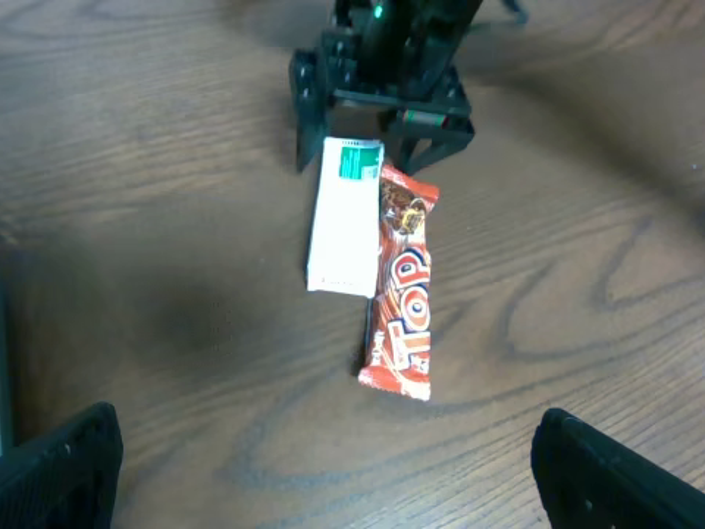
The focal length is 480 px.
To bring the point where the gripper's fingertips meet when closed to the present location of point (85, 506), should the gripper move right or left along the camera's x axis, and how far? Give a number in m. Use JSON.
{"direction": "left", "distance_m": 0.041}

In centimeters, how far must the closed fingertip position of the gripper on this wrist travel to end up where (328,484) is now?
23.8

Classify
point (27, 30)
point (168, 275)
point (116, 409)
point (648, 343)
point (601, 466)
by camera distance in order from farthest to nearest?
point (27, 30) → point (648, 343) → point (168, 275) → point (116, 409) → point (601, 466)

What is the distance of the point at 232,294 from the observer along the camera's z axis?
35.2cm

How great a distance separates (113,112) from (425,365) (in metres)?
0.341

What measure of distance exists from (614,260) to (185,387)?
36.4 centimetres

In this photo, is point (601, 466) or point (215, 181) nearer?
point (601, 466)

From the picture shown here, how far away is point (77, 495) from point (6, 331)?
0.300 meters

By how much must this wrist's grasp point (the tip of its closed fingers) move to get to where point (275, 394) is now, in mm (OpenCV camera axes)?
(-48, 56, 231)

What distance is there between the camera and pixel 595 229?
0.430 m

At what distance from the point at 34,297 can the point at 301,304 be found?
192mm

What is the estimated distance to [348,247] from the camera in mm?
360

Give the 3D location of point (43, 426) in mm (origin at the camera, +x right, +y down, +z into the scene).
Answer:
(-199, 104, 294)

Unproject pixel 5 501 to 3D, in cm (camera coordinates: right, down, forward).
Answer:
(-4.6, 3.2, 6.0)

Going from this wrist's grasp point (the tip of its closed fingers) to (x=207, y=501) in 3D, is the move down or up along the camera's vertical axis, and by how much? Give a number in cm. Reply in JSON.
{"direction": "down", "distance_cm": 11.4}

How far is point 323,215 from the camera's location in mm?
370

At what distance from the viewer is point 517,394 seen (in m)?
0.354

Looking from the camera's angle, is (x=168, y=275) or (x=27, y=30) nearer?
(x=168, y=275)

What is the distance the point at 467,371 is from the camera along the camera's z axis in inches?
13.98

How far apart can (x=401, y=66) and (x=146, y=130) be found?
9.43 inches

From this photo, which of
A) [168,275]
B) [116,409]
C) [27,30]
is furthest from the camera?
[27,30]

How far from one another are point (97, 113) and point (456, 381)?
374 millimetres

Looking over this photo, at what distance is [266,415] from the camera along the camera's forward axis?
1.048ft

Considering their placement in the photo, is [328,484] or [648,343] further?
[648,343]

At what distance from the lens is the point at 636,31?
56.5 cm

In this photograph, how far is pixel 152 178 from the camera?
38.7cm

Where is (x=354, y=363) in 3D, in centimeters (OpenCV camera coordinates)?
(0.1, 7.1, 34.4)
